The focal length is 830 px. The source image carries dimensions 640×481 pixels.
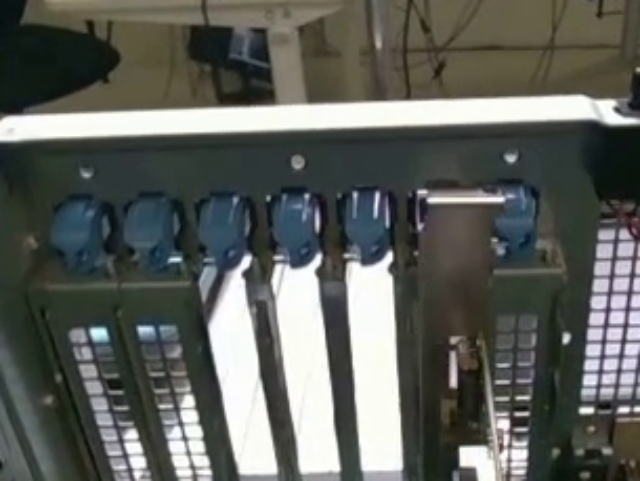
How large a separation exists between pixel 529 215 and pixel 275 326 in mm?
78

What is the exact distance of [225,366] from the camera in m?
0.396

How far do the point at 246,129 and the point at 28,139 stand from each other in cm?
5.6

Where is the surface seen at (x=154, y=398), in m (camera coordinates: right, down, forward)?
(-0.050, 0.048, 0.254)

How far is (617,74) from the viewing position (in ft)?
9.752

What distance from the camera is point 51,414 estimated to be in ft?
0.826

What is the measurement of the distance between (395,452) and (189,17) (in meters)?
1.381

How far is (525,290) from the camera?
0.731 feet

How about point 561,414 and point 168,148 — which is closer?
point 168,148

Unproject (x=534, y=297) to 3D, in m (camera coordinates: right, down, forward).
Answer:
(0.059, 0.016, 0.224)

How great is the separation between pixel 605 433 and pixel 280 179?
0.463 feet

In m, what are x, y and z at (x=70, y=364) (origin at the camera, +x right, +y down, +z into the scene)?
(-0.072, 0.037, 0.248)

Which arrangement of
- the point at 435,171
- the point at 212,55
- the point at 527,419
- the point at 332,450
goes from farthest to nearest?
the point at 212,55 → the point at 332,450 → the point at 527,419 → the point at 435,171

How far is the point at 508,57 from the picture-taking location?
325.0 centimetres

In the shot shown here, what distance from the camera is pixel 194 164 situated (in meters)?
0.233

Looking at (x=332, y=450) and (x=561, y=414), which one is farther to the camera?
(x=332, y=450)

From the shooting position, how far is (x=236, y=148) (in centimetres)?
22.8

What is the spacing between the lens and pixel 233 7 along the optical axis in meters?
1.568

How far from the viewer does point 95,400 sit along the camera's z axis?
255 mm

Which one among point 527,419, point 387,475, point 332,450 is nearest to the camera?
point 527,419

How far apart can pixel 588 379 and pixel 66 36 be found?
237.6 cm

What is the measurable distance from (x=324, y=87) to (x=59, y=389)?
272.1 centimetres

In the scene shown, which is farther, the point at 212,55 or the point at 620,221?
the point at 212,55
